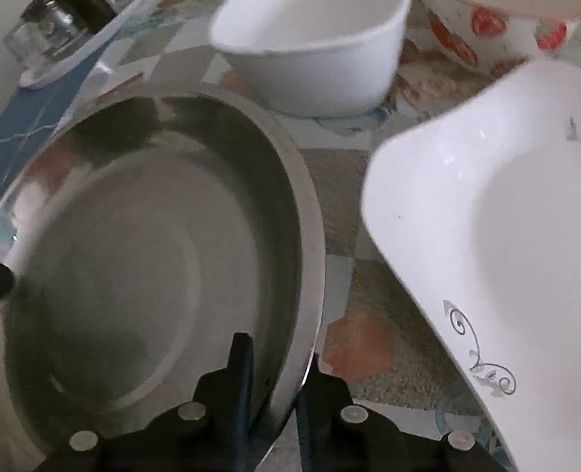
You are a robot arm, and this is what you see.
How far away from the viewer does the spot at (x=335, y=142) sit?
A) 13 in
B) 8 in
Answer: B
How far away from the viewer does the spot at (x=323, y=356) sit?
A) 17 in
B) 6 in
C) 12 in
D) 8 in
Answer: B
How far away from the viewer does the spot at (x=503, y=113) sit?
A) 4 in
B) 6 in
Answer: B
How far away from the viewer does the spot at (x=245, y=264) sit?
A) 21 in
B) 11 in
C) 40 in
D) 6 in
Answer: D
How far away from the viewer does the spot at (x=185, y=410) sit?
A) 3 in
B) 2 in
Answer: A
How far away from the viewer does the spot at (x=445, y=154) sit?
A) 6 in
B) 10 in
Answer: A
